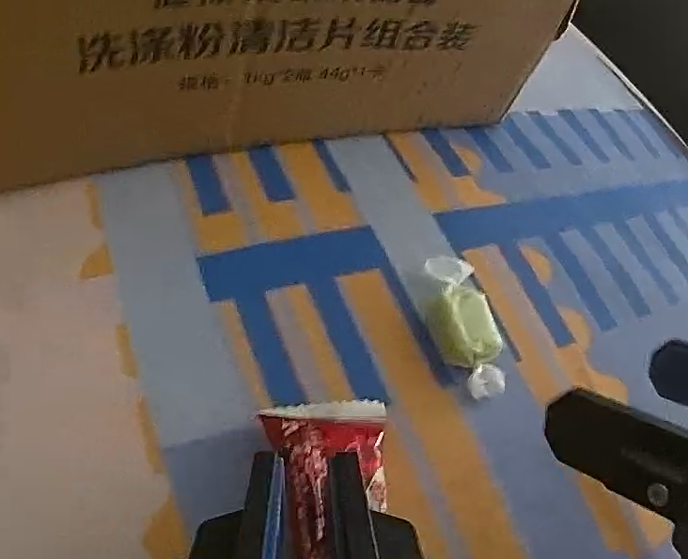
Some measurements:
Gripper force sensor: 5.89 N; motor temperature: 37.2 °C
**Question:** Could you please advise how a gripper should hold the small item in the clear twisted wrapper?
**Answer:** Gently, around its middle

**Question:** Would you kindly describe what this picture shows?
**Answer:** A dark gripper is positioned at a red packet on a surface with a blue, orange and pale pattern, with a green wrapped candy nearby and a cardboard box with Chinese text behind.

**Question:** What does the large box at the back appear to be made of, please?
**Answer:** Brown cardboard

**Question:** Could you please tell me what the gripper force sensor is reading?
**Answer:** The gripper force sensor is reading 5.89 N.

**Question:** Report the depth difference of the spot at x=551, y=150 with respect to the green wrapped candy at pixel x=464, y=324. Round it. Answer in a sentence.
**Answer:** The spot at x=551, y=150 is farther by 3 inches.

